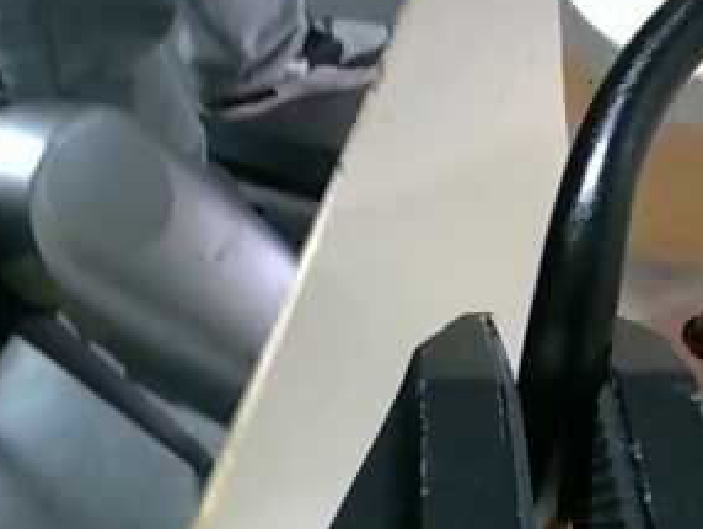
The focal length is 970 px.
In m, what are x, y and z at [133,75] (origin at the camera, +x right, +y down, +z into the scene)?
(-0.199, -0.175, 0.903)

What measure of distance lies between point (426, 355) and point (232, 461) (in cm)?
16.3

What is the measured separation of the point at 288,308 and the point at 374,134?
60 millimetres

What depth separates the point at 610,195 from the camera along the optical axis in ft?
0.26

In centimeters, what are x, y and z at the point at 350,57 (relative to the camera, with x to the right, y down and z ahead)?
(0.0, -25.5, 119.6)

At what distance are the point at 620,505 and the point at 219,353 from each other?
37.3 centimetres

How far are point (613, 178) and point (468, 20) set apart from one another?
23.2 cm

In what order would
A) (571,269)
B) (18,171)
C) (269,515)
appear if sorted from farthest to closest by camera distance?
(18,171) → (269,515) → (571,269)

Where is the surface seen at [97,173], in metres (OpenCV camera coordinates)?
(-0.105, -0.038, 0.411)

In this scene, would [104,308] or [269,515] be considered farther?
[104,308]

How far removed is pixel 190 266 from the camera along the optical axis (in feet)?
1.41

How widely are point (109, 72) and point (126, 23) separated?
0.162 ft

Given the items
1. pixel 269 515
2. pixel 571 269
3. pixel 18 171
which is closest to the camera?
pixel 571 269

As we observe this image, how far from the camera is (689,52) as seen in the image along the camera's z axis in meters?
0.08

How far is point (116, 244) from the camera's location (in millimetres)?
415

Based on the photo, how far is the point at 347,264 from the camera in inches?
10.26

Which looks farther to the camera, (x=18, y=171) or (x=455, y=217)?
(x=18, y=171)

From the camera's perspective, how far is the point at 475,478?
0.07m

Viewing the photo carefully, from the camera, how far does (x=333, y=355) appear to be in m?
0.25

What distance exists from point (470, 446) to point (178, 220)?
36.9 centimetres

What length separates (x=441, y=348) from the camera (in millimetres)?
83

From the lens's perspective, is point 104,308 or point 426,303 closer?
point 426,303

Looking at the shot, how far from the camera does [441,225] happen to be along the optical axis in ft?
0.86
